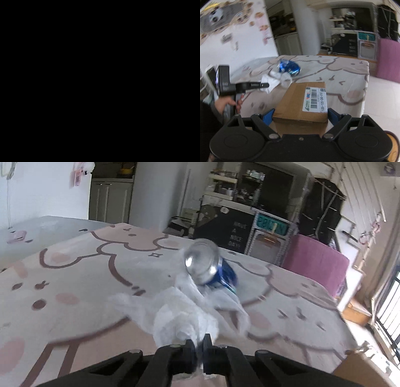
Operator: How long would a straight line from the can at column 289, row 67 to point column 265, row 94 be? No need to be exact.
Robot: 150 millimetres.
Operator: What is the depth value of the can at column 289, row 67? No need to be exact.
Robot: 396 millimetres.
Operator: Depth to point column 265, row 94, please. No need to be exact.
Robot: 368 millimetres.
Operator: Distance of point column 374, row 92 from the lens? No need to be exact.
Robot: 1115 millimetres.
